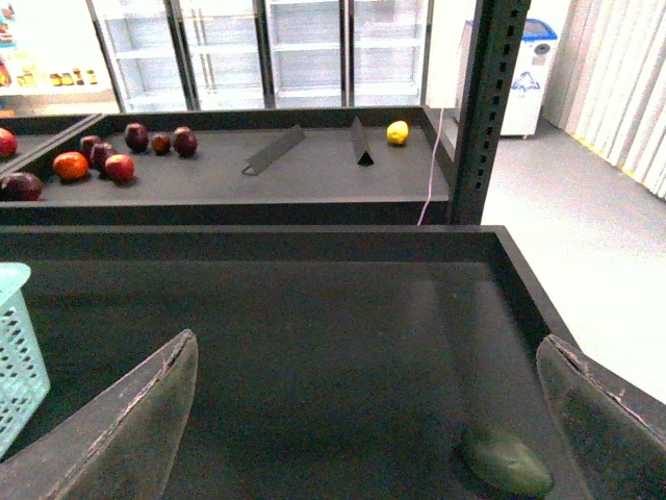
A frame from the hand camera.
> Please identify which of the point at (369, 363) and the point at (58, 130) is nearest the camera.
The point at (369, 363)
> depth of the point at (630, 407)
7.3 cm
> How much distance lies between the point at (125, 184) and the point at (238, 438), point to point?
87.9 cm
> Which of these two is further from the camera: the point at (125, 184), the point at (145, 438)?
The point at (125, 184)
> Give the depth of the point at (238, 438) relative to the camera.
50.7 cm
